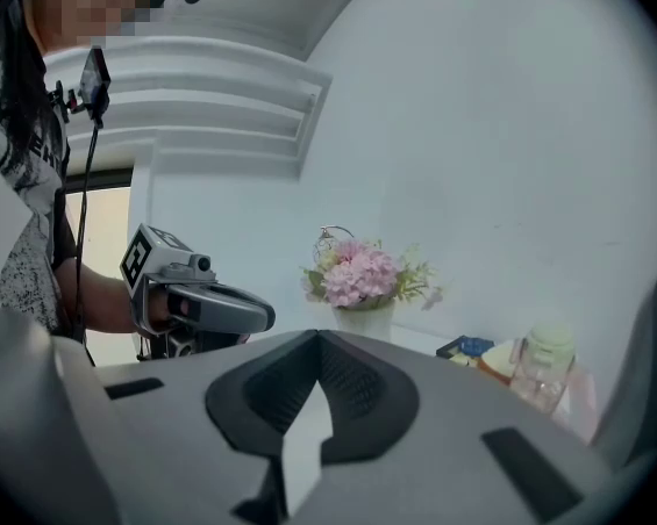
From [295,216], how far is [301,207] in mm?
74

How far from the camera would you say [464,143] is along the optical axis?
34.0 cm

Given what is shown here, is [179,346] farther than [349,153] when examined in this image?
No

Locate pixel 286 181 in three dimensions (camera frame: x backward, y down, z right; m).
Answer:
(-1.097, -0.549, -0.282)

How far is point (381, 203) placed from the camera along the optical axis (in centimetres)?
60.4

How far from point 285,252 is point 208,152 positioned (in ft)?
2.629

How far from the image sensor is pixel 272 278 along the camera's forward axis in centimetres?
105.0

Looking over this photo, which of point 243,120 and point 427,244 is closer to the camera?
point 427,244

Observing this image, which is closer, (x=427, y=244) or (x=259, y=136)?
(x=427, y=244)

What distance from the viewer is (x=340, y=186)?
77.9 cm

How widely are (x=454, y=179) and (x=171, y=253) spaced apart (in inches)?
23.89

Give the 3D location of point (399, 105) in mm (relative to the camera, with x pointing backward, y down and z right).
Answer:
(-453, -535, 257)

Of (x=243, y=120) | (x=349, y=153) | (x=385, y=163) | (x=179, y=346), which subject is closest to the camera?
(x=179, y=346)

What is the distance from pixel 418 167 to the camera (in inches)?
18.37

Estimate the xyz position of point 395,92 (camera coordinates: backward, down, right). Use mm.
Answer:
(-446, -598, 254)

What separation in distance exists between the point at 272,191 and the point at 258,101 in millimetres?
589

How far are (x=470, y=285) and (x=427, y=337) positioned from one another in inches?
8.06

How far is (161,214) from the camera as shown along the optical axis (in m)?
0.686

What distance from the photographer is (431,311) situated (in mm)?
500

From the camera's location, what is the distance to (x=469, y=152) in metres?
0.338

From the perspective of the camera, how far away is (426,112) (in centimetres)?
39.3

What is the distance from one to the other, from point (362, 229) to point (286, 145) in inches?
36.25

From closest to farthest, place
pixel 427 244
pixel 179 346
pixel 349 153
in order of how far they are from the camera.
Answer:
pixel 179 346 < pixel 427 244 < pixel 349 153
